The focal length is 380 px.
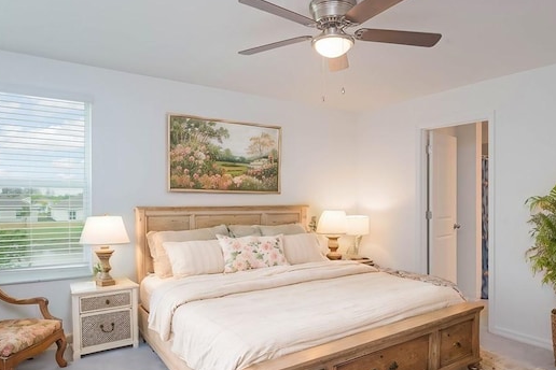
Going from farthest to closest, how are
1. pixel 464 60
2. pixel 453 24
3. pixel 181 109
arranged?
pixel 181 109
pixel 464 60
pixel 453 24

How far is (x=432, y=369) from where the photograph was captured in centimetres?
248

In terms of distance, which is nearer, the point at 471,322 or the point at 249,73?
the point at 471,322

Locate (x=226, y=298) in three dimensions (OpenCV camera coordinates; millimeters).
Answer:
(-349, 779, 2590)

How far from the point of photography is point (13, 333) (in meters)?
2.52

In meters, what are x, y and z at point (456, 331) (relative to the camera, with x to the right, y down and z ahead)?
(1.25, 1.03, 2.64)

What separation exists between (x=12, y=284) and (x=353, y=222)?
340 centimetres

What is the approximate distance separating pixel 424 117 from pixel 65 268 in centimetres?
399

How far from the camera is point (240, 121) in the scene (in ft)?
14.0

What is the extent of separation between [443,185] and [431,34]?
294 centimetres

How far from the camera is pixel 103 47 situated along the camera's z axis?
3.03 m

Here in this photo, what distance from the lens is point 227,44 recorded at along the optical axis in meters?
2.95

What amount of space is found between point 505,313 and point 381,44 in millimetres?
2766

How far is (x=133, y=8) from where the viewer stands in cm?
238

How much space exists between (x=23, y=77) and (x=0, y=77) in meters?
0.15

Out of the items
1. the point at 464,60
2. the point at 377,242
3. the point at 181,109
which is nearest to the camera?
the point at 464,60

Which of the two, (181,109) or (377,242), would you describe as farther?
(377,242)

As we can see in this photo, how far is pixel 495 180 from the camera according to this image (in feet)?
12.2

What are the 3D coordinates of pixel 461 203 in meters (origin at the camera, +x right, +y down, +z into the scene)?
(2.46, 0.26, 5.12)

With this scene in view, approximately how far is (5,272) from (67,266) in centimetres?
44

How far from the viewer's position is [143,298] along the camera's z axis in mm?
3338

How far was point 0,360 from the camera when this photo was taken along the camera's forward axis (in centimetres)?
233
